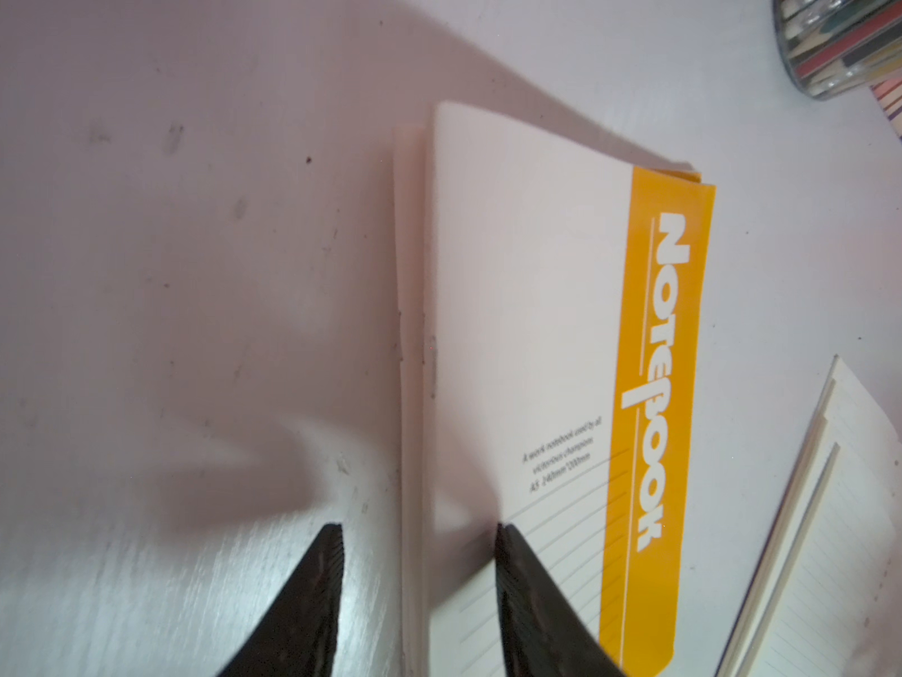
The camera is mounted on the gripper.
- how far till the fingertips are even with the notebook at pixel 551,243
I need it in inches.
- Roughly 1.7 in.
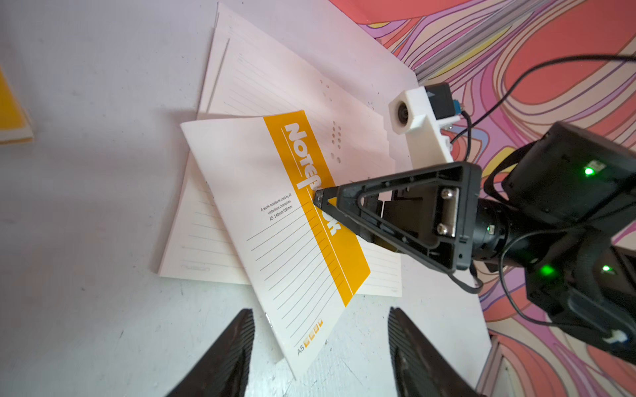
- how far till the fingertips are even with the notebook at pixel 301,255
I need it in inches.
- Roughly 4.2 in.
